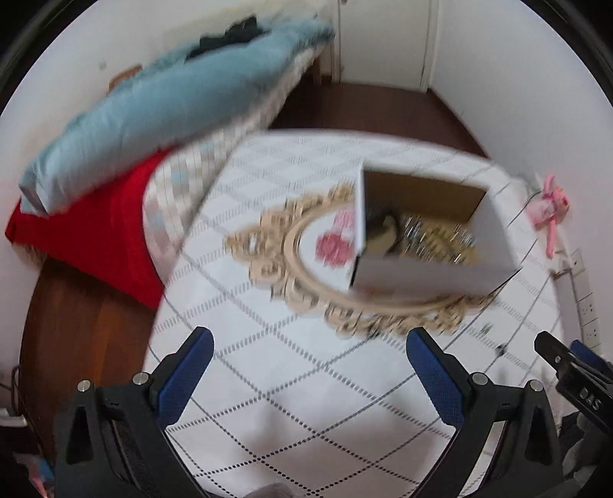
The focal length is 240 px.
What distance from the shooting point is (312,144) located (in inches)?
15.22

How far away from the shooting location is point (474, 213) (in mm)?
259

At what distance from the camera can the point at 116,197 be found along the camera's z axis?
0.944ft

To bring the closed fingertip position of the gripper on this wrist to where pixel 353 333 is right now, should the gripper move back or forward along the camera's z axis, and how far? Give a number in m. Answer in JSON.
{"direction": "forward", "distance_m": 0.091}

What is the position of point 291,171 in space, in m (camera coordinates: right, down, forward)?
(-0.026, -0.139, 0.349)

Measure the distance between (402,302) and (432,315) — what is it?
0.038 m

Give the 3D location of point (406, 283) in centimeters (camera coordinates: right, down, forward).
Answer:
(9.7, 2.3, 21.7)

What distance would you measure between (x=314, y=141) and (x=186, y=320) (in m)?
0.360

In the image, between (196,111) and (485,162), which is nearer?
(196,111)

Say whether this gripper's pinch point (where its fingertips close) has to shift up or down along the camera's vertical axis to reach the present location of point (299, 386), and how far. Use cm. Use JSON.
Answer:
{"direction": "down", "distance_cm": 8.3}

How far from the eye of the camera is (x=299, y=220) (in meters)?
0.297

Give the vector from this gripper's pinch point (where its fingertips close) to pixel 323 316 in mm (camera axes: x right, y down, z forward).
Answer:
(15, 22, 102)

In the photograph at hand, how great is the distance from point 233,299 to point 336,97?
72.99 inches

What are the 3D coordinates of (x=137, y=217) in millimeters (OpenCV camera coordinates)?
(-273, -68, 298)

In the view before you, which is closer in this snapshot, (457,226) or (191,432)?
(191,432)

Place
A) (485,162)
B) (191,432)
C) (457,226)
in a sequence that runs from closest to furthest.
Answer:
(191,432)
(457,226)
(485,162)

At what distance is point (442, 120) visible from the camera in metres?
1.331

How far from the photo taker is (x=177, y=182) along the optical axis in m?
0.327

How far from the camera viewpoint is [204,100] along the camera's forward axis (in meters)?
0.339

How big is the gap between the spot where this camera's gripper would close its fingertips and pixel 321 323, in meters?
0.103

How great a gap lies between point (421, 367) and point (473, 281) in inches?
6.38

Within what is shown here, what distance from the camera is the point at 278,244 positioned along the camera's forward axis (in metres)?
0.279

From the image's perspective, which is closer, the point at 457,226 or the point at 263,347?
the point at 263,347

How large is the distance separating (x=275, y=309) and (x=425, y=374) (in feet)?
0.578

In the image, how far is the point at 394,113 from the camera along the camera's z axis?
53.26 inches

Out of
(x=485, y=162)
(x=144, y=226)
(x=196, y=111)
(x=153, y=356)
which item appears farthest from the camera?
(x=485, y=162)

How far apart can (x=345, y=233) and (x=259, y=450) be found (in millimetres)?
258
